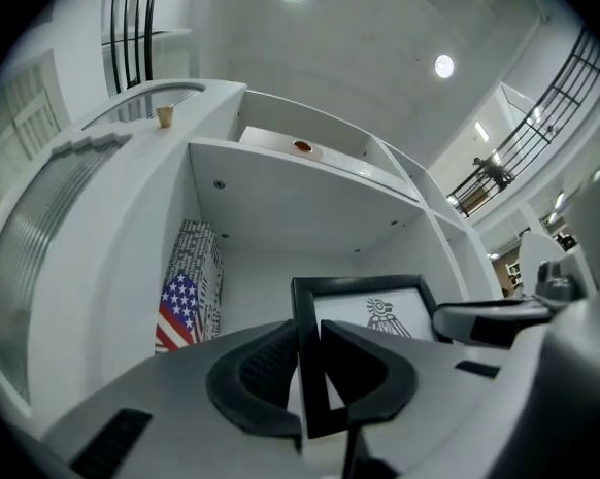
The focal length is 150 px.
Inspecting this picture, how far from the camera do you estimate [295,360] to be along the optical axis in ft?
0.313

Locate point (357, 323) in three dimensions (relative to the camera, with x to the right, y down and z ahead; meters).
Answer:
(0.046, 0.069, 0.112)

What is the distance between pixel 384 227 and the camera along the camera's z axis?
300 mm

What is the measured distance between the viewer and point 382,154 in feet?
1.223

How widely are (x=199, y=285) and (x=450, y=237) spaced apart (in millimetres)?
603

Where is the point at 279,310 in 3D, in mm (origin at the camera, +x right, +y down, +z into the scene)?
(-43, 149, 308)

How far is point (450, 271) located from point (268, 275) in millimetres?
353

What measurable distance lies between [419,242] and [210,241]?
1.161 ft

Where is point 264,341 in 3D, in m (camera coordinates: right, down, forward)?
(-0.018, 0.050, 0.068)

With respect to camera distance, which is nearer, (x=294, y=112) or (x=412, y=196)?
(x=412, y=196)

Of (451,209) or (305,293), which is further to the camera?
(451,209)

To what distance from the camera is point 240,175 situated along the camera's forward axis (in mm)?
182

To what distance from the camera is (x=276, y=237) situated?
310 millimetres

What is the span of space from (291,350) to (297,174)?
18.4cm

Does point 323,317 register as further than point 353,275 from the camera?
No

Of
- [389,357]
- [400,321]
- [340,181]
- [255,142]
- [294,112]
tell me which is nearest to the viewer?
[389,357]

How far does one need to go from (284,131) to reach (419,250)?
0.465 metres

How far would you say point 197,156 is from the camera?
15.1 centimetres

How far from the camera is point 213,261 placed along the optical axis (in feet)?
0.685

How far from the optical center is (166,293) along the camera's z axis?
12.2 centimetres

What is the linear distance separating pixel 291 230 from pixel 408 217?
0.238 metres

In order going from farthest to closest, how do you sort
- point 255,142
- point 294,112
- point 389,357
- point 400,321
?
point 294,112, point 255,142, point 400,321, point 389,357

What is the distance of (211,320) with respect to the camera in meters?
0.199
